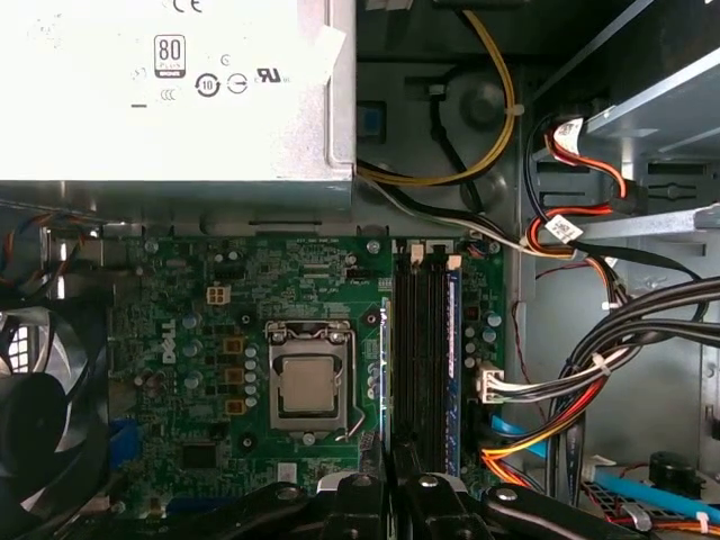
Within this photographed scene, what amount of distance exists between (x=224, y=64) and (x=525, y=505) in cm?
13.4

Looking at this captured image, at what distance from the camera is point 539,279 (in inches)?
11.16

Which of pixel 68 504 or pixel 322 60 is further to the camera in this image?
pixel 68 504

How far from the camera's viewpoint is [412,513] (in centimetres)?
9.7

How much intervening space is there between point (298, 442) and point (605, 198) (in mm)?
241

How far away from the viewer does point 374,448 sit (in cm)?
13.6

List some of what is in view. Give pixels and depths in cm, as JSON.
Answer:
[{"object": "CPU socket", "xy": [306, 384], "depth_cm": 26.2}, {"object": "power supply box", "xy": [170, 91], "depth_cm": 12.2}, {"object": "blue strip", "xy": [452, 372], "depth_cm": 24.9}]

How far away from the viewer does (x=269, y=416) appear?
268mm

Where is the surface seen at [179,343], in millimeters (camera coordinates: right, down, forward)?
(-107, 40, 266)

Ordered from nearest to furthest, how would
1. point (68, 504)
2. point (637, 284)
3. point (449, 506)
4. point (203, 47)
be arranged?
1. point (449, 506)
2. point (203, 47)
3. point (68, 504)
4. point (637, 284)

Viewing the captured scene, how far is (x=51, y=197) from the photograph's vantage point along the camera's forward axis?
160 mm

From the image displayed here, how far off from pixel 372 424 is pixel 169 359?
0.421ft

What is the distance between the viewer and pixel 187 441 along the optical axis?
0.27 m

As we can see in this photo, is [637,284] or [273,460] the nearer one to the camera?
[637,284]

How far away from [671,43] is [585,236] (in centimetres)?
7.9

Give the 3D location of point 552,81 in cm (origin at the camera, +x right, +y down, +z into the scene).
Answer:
(10.8, -10.8, 24.5)

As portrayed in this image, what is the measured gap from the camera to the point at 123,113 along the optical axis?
0.401 ft

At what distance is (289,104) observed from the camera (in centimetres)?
12.3
